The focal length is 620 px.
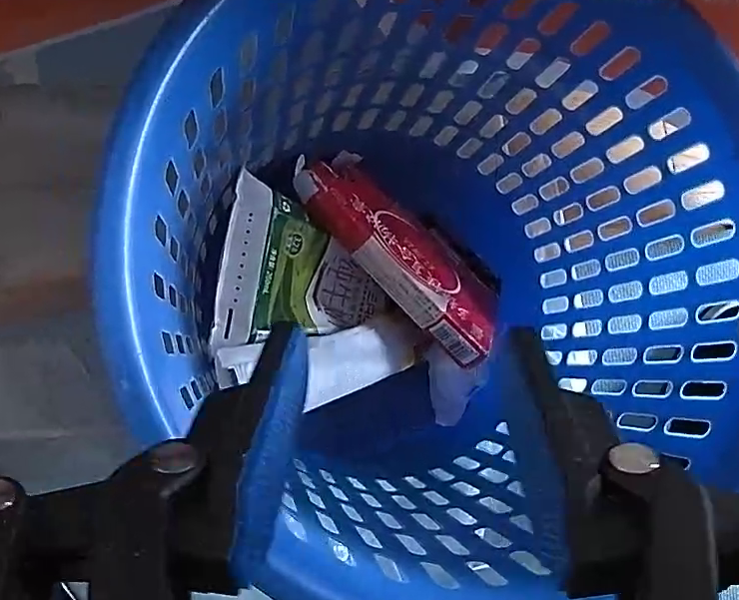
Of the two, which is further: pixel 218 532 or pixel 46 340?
pixel 46 340

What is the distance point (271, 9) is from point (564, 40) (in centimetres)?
13.7

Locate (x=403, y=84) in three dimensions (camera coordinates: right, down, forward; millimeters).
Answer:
(18, -113, 309)

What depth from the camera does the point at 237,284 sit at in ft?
1.007

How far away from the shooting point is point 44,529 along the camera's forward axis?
7.1 cm

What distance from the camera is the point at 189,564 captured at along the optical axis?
0.069 meters

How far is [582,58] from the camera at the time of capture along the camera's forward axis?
250mm

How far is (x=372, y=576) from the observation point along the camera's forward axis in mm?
177

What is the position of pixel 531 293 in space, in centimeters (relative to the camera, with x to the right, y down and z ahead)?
(10.4, -0.3, 38.8)

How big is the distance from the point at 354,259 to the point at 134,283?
22.0 cm

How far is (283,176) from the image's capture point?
35.0 cm

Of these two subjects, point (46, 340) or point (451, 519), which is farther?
point (46, 340)

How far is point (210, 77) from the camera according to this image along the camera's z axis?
181 mm

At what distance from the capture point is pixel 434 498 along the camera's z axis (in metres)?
0.301

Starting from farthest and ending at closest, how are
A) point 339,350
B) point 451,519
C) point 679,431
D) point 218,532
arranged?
point 339,350
point 451,519
point 679,431
point 218,532

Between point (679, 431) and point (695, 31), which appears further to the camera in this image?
point (679, 431)

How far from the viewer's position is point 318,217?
34.1 cm

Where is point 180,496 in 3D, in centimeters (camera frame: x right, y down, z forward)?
(-2.5, 2.7, 7.7)

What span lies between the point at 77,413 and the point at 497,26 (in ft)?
1.097

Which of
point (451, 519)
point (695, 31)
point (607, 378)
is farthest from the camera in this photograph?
point (607, 378)

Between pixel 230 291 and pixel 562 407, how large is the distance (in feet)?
0.772

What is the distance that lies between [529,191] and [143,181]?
0.840 ft

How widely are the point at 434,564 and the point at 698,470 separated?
10.4cm
